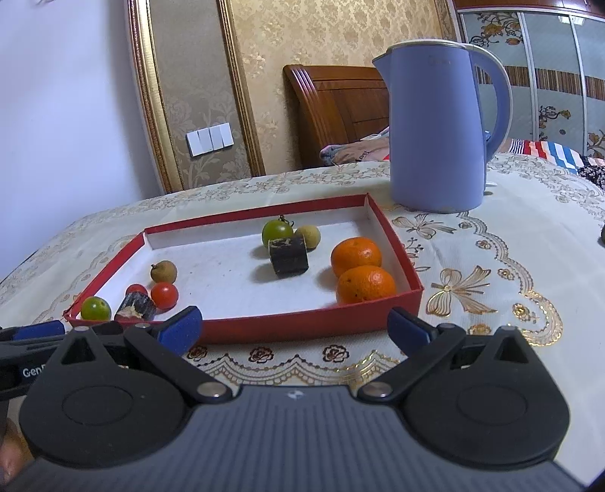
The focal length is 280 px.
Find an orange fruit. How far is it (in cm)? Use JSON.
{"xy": [366, 282], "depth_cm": 18.7}
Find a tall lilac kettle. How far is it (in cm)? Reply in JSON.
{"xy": [442, 152], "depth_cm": 31.5}
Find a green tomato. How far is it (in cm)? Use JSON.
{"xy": [95, 308], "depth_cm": 22.4}
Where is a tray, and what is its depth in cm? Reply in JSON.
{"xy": [219, 255], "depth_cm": 33.7}
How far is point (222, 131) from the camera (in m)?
1.00
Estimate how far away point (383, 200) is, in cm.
40.9
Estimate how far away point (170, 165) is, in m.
0.91
